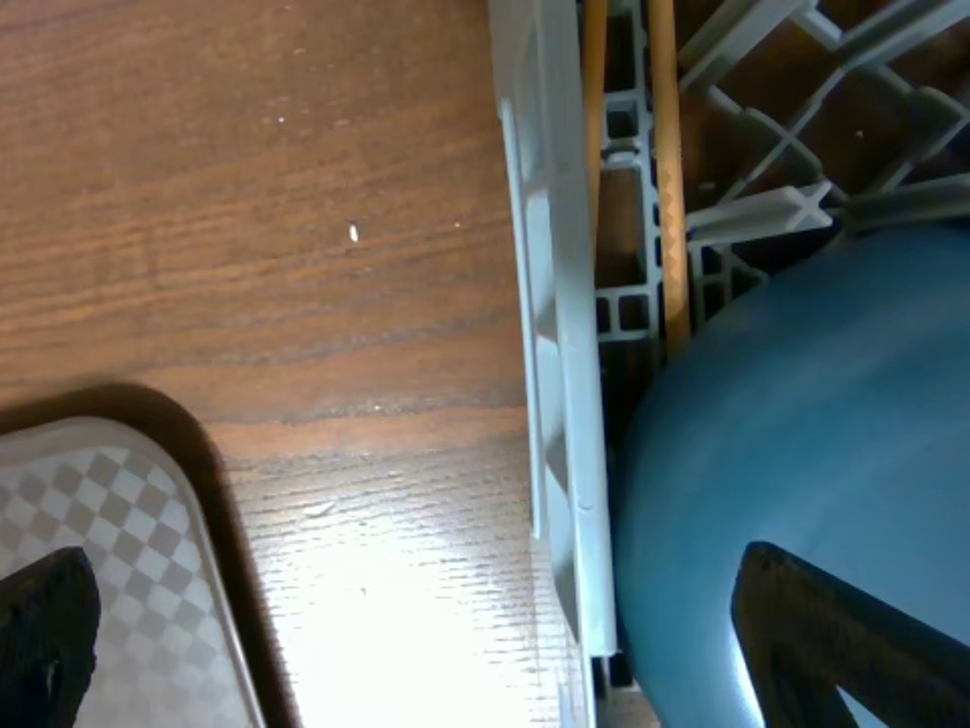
Ignoring sideways offset, the wooden chopsticks at x=661, y=140 are ahead of the fingertips along the tool axis by 15.5 cm.
With respect to the fingers, the wooden chopsticks at x=661, y=140 are located on the right.
To point straight at the wooden chopsticks at x=661, y=140, the robot's hand shifts in its camera picture up.
